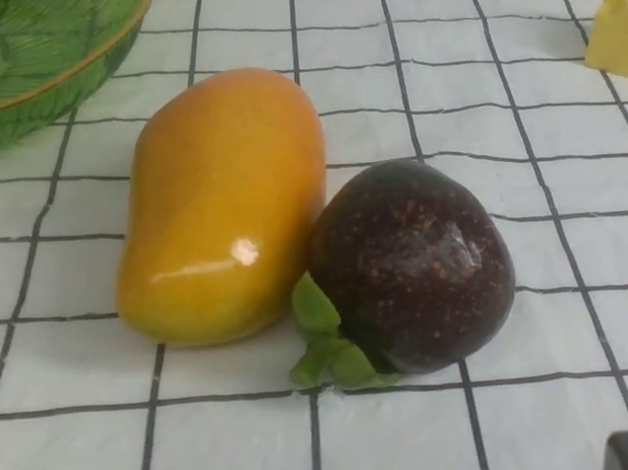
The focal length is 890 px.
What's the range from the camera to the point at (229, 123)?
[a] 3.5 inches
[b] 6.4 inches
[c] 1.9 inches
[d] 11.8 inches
d
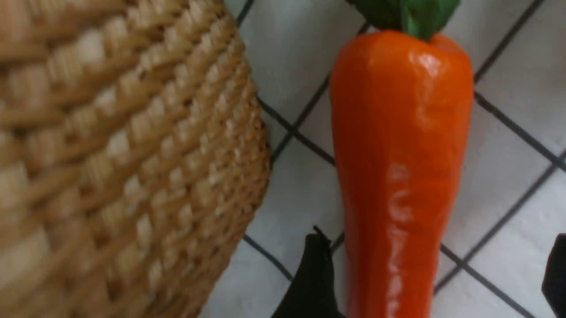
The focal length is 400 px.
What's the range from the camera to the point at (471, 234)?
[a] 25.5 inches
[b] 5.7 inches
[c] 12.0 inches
b
